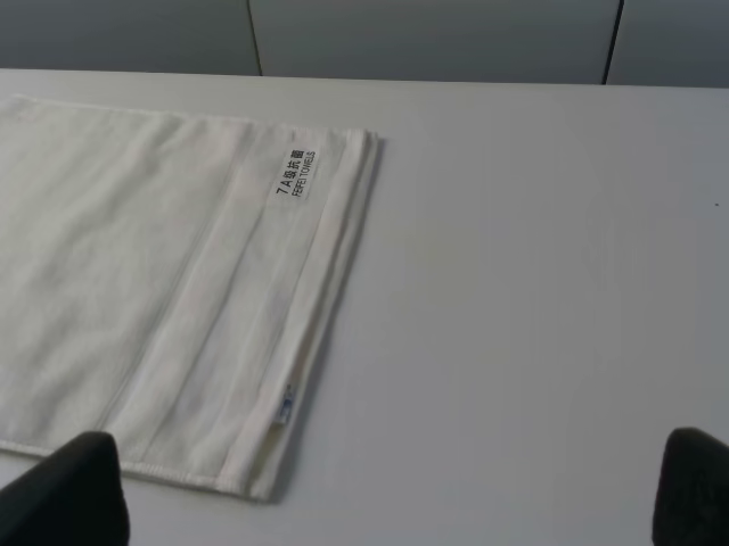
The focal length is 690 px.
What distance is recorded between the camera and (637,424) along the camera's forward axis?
0.401m

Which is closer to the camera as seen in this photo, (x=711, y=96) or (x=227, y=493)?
(x=227, y=493)

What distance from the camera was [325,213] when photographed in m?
0.516

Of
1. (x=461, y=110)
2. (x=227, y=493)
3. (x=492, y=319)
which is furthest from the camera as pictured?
(x=461, y=110)

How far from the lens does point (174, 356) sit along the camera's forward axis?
17.34 inches

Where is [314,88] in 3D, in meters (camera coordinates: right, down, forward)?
(-0.046, -0.167, 0.620)

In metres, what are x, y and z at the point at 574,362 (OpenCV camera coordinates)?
(0.128, 0.054, 0.429)

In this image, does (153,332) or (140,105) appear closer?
(153,332)

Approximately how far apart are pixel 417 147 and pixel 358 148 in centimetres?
4.8

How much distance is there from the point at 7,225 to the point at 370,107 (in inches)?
11.86

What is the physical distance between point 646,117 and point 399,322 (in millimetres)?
292

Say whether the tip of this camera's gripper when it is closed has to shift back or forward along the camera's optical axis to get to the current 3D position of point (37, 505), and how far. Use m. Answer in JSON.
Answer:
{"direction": "back", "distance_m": 0.022}

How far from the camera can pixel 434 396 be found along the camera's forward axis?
418mm

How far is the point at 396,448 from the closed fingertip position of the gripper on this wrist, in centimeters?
28.6

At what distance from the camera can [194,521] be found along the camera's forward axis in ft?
1.229

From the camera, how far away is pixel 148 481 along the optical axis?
390 mm

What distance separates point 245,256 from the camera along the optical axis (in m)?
0.494

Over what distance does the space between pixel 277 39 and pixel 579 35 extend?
0.298 m

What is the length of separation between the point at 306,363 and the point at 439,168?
7.96 inches

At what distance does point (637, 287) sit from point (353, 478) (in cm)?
22.8

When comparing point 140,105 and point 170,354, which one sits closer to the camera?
point 170,354

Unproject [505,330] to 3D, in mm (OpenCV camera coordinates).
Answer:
(89, 36, 446)

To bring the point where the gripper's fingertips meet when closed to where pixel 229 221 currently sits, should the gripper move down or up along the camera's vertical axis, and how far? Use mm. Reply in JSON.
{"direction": "up", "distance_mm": 70}

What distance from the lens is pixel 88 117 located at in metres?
0.600

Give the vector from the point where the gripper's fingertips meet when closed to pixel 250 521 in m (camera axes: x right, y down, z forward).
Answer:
(-0.065, 0.102, 0.253)

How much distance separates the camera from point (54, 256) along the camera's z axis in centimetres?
49.8

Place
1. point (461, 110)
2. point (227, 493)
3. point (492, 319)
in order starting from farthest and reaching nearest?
point (461, 110), point (492, 319), point (227, 493)
